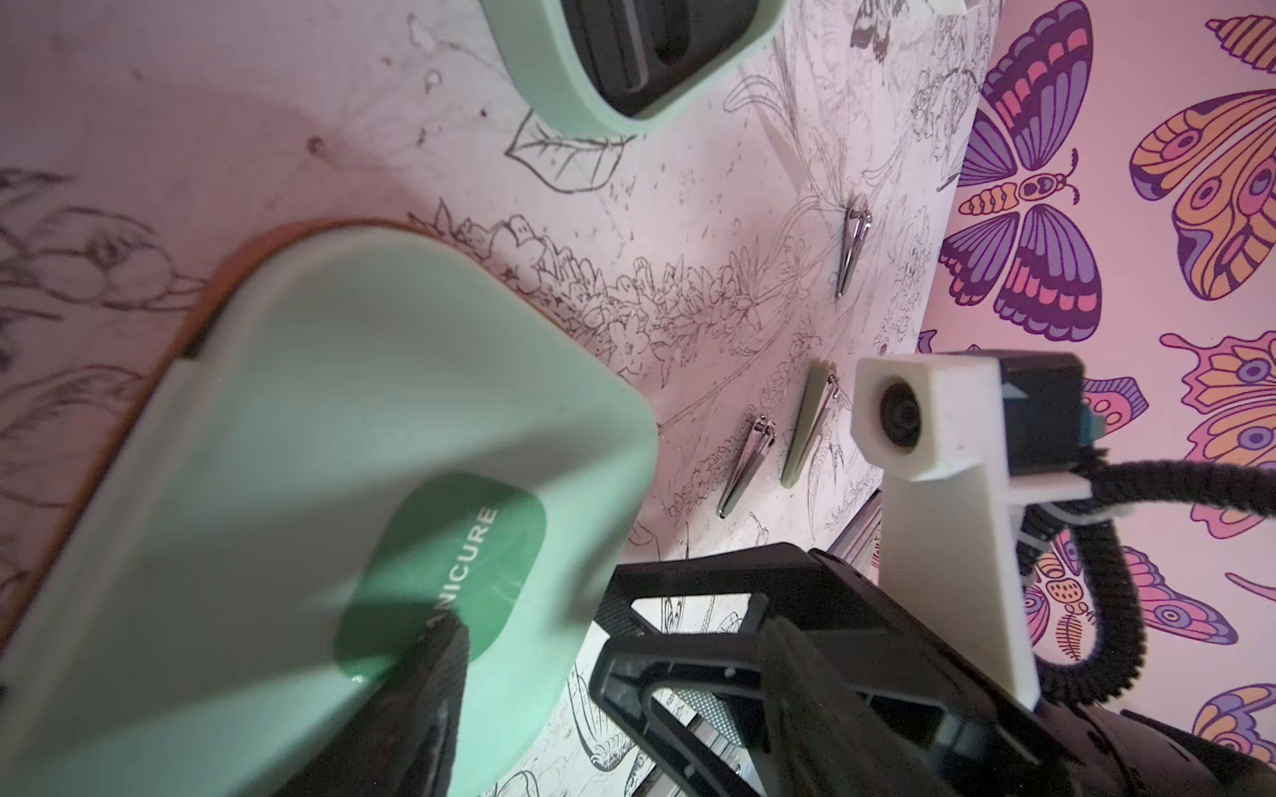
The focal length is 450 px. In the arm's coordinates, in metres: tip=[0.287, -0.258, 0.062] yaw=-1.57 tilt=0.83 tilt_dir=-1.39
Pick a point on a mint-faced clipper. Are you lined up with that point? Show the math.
Mint-faced clipper: pixel (811, 428)
Where the gripper would land if lowered straight down: (549, 589)
Gap right in the image: about 0.229 m
Gap up in the image: about -0.037 m (measured in the arm's xy plane; from this camera angle, the point appears above the landing spot)
Image right, in the arm's axes = (cos(yaw), sin(yaw)) = (cos(-1.57), sin(-1.57)) = (0.001, -1.000)
Image up, in the arm's axes = (-sin(yaw), cos(yaw)) = (1.000, 0.001)
Move = gap right * image right + gap up * image up = 0.229 * (0.001, -1.000) + (-0.037) * (1.000, 0.001) = (-0.037, -0.229) m
Target = tip + move = (0.287, -0.258) + (-0.037, -0.229) = (0.250, -0.487) m
Distance to move = sqrt((-0.037)^2 + (-0.229)^2) = 0.232 m
Lined up (within 0.02 m)? 0.232 >= 0.02, so no
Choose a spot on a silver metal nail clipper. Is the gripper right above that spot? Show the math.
Silver metal nail clipper: pixel (749, 466)
Where the gripper would land if lowered straight down: (549, 589)
Gap right in the image: about 0.149 m
Gap up in the image: about -0.033 m (measured in the arm's xy plane; from this camera angle, the point appears above the landing spot)
Image right, in the arm's axes = (cos(yaw), sin(yaw)) = (cos(-1.57), sin(-1.57)) = (0.001, -1.000)
Image up, in the arm's axes = (-sin(yaw), cos(yaw)) = (1.000, 0.001)
Move = gap right * image right + gap up * image up = 0.149 * (0.001, -1.000) + (-0.033) * (1.000, 0.001) = (-0.033, -0.149) m
Target = tip + move = (0.287, -0.258) + (-0.033, -0.149) = (0.254, -0.407) m
Distance to move = sqrt((-0.033)^2 + (-0.149)^2) = 0.153 m
Lined up (within 0.02 m)? 0.153 >= 0.02, so no
